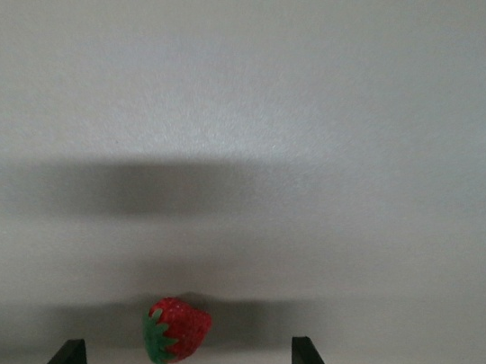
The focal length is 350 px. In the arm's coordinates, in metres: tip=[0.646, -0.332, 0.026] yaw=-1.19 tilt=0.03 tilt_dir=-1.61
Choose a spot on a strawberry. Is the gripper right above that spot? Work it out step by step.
Strawberry: at (175, 327)
Spot straight below the gripper: (190, 334)
Error right in the image: about -0.007 m
Error up in the image: about 0.004 m
Image right, in the arm's axes = (cos(yaw), sin(yaw)) = (cos(-1.19), sin(-1.19)) = (0.372, -0.928)
Image up, in the arm's axes = (-sin(yaw), cos(yaw)) = (0.928, 0.372)
Move = error right * image right + error up * image up = -0.007 * (0.372, -0.928) + 0.004 * (0.928, 0.372) = (0.001, 0.008) m
Target = tip + move = (0.646, -0.332) + (0.001, 0.008) = (0.647, -0.324) m
Length of the move = sqrt(0.001^2 + 0.008^2) = 0.008 m
Lined up (within 0.02 m)? 0.008 < 0.02, so yes
